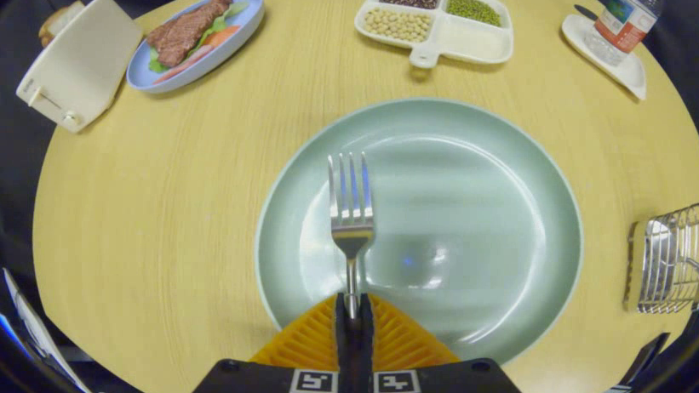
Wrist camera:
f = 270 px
<question>Which one's further back, point <188, 153> or point <349, 215>?</question>
<answer>point <188, 153></answer>
<question>Is point <437, 89> farther from the camera than the plate at pixel <490, 148>, or is it the other way around?</question>
<answer>point <437, 89></answer>
<question>Estimate how far from the lens point <199, 240> is.</question>
<answer>199 mm</answer>
